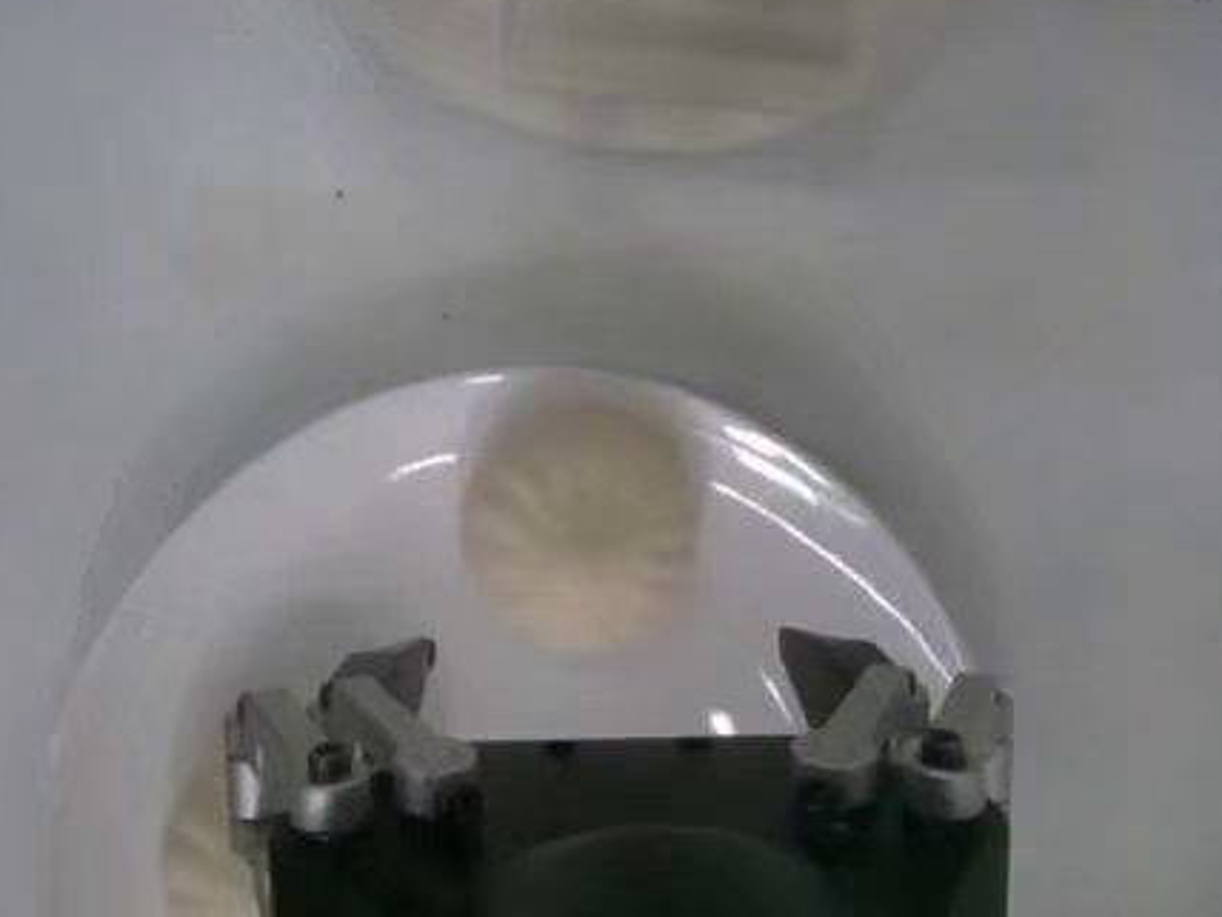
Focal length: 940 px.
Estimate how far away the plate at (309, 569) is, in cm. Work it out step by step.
Physical span ≈ 27.2 cm
Opposite edges: (53, 756), (841, 483)
Span in pixels = √((841 - 53)² + (756 - 483)²) = 834 px
Distance = focal length · physical span / span in pixels = 940 · 27.2 / 834 = 30.7 cm
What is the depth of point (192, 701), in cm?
31.2
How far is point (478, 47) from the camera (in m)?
0.354
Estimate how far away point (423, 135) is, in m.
0.352
